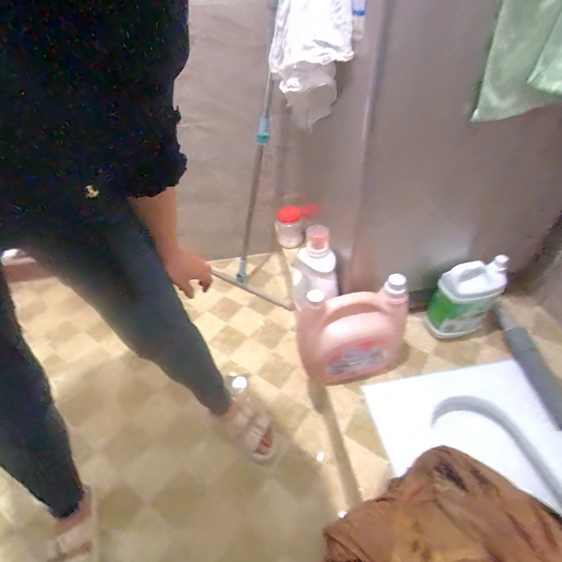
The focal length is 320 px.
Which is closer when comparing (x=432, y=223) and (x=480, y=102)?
(x=480, y=102)

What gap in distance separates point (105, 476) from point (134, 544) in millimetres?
182

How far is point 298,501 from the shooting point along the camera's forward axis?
77.7 cm

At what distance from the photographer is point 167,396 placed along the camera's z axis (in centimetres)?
99.5

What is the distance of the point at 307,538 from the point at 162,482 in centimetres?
38.1

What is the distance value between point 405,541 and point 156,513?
62.9 centimetres

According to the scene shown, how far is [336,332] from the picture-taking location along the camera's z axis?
2.438 ft

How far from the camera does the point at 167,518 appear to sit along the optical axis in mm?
763

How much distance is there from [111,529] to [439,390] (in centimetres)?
84.1

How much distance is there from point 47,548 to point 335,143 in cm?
120.0

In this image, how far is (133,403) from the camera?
0.979 metres

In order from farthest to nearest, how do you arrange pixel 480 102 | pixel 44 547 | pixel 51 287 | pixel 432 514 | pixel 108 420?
pixel 51 287
pixel 108 420
pixel 44 547
pixel 480 102
pixel 432 514

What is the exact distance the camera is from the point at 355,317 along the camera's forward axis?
0.728m

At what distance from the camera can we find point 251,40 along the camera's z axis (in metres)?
0.933

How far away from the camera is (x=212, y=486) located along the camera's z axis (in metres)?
0.820

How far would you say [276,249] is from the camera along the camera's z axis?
4.420 feet

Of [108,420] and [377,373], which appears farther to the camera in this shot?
[108,420]

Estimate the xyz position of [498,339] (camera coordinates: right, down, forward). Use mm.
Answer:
(576, 154, 845)

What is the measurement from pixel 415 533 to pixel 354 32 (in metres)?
0.749

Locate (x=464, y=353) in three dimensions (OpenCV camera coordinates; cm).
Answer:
(49.5, 19.6, 86.0)

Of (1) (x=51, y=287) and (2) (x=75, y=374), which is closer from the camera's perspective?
(2) (x=75, y=374)

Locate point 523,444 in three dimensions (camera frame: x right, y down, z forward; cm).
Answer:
(53.0, 35.7, 70.0)

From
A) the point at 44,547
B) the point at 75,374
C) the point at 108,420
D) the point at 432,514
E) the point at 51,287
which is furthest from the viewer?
the point at 51,287
